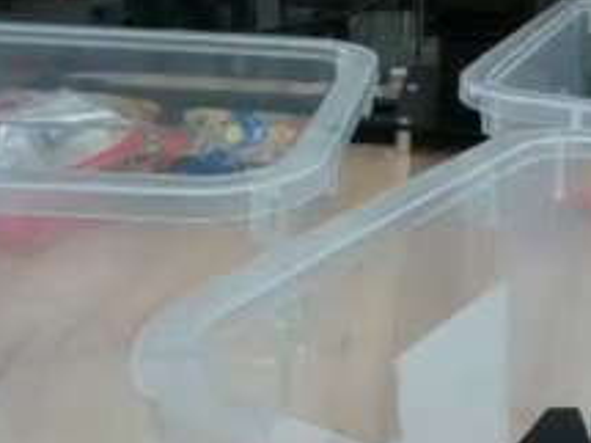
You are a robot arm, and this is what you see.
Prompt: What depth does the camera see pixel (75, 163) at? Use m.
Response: The camera is 0.41 metres from pixel (75, 163).

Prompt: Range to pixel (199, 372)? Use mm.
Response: About 180 millimetres.

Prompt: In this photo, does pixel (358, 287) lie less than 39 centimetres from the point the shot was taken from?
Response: Yes

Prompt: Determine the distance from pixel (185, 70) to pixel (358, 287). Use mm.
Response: Approximately 225 millimetres.

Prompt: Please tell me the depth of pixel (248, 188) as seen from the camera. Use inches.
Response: 10 inches or so.

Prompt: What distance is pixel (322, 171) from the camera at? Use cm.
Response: Roughly 26 centimetres.

